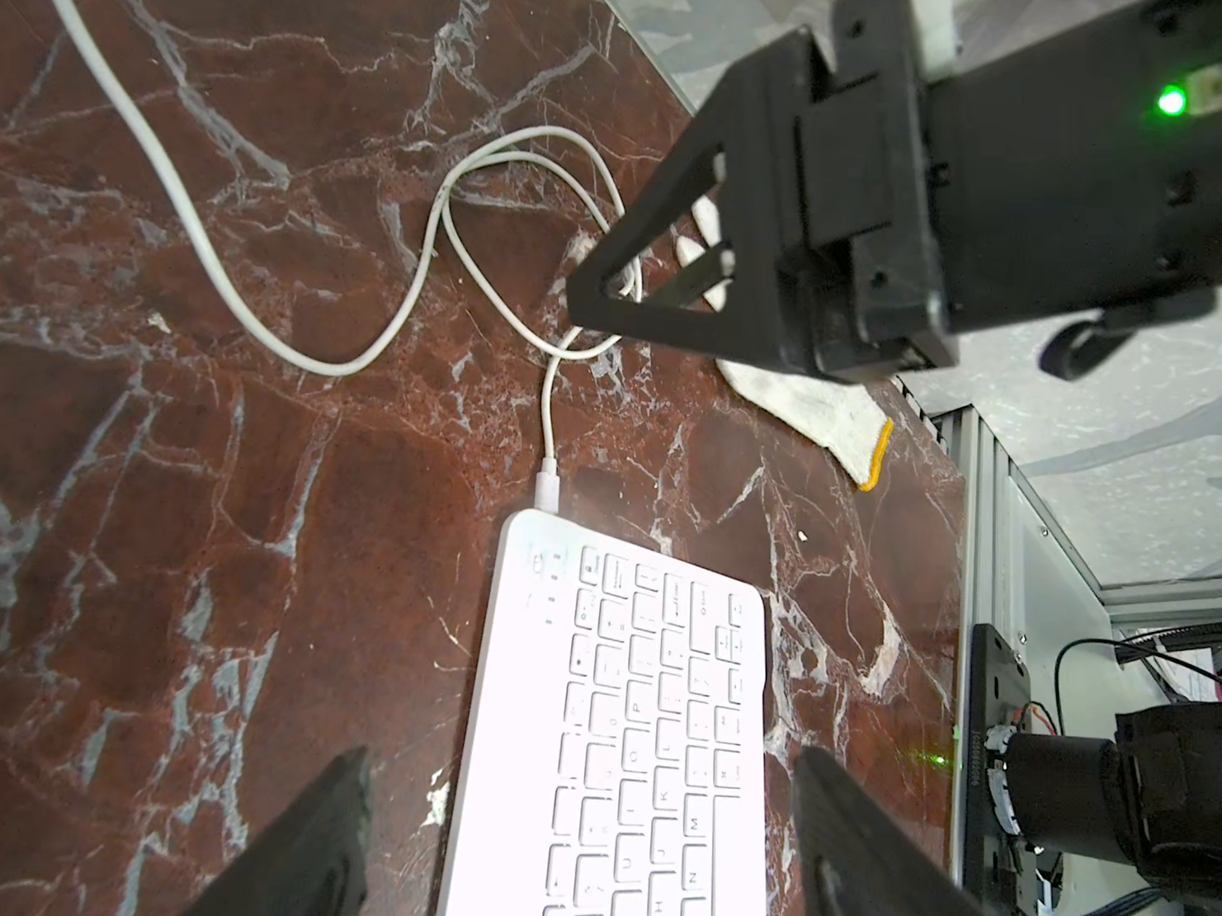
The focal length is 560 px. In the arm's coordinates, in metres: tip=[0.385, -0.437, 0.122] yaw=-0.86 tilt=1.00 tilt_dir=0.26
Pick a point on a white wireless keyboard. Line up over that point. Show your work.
White wireless keyboard: at (609, 810)
Where the gripper would land: (394, 745)
Gap right in the image ≈ 0.083 m
Gap up in the image ≈ -0.024 m
Image right, in the arm's axes = (cos(yaw), sin(yaw)) = (cos(-0.86), sin(-0.86)) = (0.652, -0.758)
Image up, in the arm's axes = (-sin(yaw), cos(yaw)) = (0.758, 0.652)
Move = gap right × image right + gap up × image up = 0.083 × (0.652, -0.758) + (-0.024) × (0.758, 0.652) = (0.036, -0.079) m
Target = tip + move = (0.385, -0.437) + (0.036, -0.079) = (0.421, -0.516) m
Length of the move = √(0.036² + (-0.079)²) = 0.087 m
Lined up to begin with (within 0.02 m)? 0.087 ≥ 0.02, so no
